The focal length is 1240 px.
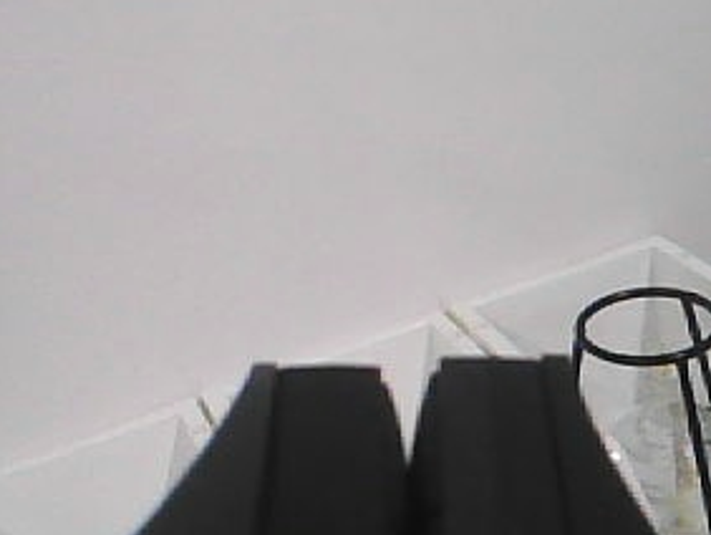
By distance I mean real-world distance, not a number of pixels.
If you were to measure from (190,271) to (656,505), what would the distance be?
0.289 m

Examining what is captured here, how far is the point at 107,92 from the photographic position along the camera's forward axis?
0.657m

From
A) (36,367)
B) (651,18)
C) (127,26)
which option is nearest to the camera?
(127,26)

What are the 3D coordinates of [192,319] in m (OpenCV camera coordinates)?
(-0.093, 0.029, 0.722)

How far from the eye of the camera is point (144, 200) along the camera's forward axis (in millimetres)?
685

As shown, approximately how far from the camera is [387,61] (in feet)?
2.318

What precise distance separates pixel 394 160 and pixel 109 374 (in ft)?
0.665

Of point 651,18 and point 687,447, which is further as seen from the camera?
point 651,18

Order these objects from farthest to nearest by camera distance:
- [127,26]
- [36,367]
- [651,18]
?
[651,18], [36,367], [127,26]

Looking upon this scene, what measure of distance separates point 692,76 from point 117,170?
37.0 centimetres

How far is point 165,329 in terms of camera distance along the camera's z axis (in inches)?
28.23

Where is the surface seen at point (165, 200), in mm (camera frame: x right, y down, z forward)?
(-105, -37, 689)

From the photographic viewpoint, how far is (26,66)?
2.089 feet

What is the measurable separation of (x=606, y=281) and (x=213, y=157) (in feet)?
0.901

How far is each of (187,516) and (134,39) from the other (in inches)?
22.98

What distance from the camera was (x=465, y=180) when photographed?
2.472 ft

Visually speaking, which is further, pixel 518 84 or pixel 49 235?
pixel 518 84

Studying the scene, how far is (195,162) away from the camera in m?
0.688

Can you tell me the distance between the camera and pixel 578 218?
2.602ft

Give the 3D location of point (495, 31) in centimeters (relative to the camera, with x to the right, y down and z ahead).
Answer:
(8.3, -14.0, 72.5)

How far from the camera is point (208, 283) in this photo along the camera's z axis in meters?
0.717

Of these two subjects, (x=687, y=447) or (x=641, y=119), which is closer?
(x=687, y=447)

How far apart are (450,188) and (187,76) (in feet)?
0.585
